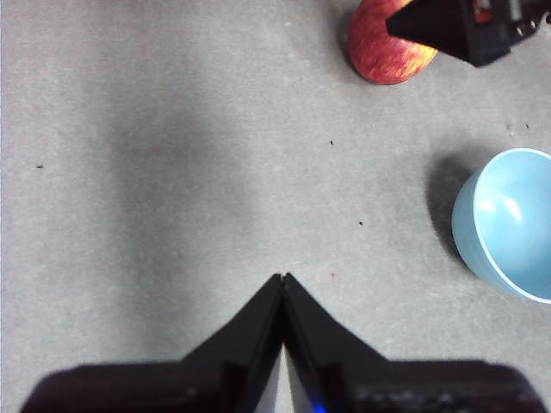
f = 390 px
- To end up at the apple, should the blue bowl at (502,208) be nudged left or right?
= left
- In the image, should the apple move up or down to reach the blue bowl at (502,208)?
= down
